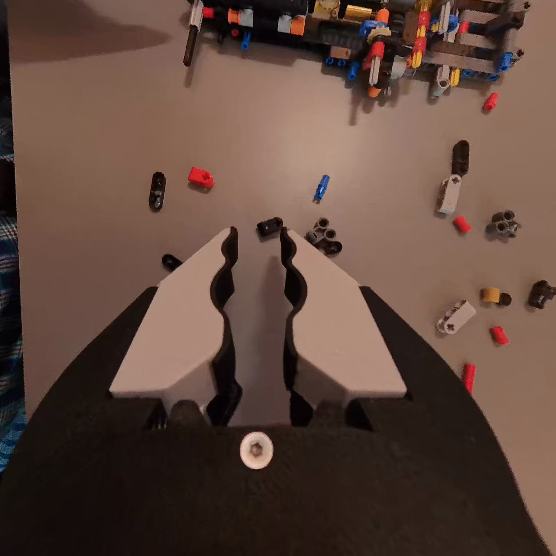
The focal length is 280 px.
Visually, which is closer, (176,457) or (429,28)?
(176,457)

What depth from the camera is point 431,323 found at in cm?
17.8

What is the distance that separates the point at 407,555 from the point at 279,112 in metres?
0.200

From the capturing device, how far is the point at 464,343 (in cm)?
17.9

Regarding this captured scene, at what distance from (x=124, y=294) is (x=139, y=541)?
0.491ft

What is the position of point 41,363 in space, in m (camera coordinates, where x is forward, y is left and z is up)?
(0.163, 0.143, -0.050)

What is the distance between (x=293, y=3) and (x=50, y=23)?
0.167 metres

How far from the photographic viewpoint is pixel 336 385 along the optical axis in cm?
6.8

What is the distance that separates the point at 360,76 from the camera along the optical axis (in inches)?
7.10

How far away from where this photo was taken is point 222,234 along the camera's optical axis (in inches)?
4.75

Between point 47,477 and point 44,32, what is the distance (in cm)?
26.4

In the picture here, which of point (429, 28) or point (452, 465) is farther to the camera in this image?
point (429, 28)

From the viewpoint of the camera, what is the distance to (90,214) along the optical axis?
16.7cm

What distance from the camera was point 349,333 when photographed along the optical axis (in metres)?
0.080

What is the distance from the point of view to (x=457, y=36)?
176mm

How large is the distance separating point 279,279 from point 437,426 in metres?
0.120

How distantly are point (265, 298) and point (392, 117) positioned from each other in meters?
0.145

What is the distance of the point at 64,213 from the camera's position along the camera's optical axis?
16.6 centimetres

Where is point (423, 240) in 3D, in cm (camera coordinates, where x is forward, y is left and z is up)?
(18.0, -9.0, 2.5)

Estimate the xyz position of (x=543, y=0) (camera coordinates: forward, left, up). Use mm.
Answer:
(188, -180, 191)
